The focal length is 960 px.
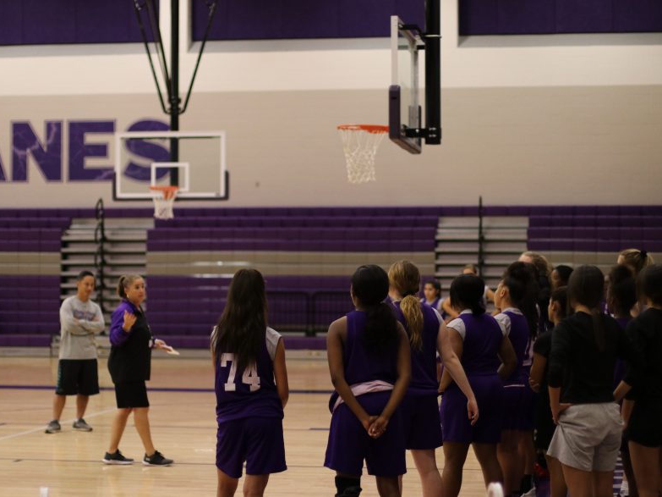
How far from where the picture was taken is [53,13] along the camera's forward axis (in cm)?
2077

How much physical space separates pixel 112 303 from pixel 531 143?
29.9ft

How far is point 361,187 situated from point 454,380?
565 inches

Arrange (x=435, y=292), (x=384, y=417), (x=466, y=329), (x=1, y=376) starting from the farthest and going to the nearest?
(x=1, y=376)
(x=435, y=292)
(x=466, y=329)
(x=384, y=417)

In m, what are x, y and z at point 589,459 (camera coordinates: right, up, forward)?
(1.26, -1.02, 4.68)

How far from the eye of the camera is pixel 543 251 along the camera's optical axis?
60.9ft

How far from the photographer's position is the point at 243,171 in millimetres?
19944

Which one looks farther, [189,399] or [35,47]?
[35,47]

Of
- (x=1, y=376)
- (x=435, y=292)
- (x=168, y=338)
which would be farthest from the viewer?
(x=168, y=338)

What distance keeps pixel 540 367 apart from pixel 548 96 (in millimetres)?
14360

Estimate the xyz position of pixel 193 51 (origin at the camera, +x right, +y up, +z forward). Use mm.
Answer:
(-2913, 4164, 20210)

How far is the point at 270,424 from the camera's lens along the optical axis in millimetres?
5019

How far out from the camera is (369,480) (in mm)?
7568

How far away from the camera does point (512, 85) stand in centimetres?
1927

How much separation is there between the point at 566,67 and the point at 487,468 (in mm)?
14864

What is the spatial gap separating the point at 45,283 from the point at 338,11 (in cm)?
830

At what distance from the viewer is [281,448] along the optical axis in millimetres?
5055

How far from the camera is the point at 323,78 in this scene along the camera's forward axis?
65.1 ft

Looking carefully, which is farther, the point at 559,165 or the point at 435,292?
the point at 559,165

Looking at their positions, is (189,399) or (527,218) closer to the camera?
(189,399)

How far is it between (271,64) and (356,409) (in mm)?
15931

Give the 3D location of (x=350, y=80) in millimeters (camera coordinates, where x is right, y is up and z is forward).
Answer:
(401, 3454, 19774)

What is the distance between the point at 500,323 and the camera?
5.90 meters
